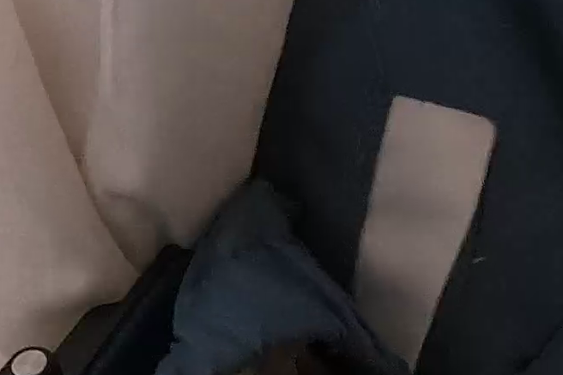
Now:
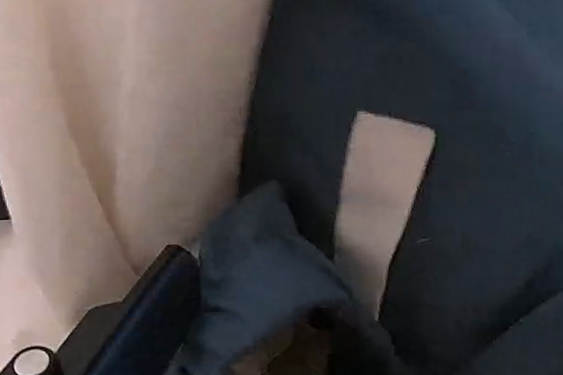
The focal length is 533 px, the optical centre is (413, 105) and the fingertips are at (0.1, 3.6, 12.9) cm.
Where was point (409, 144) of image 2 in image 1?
[459, 137]
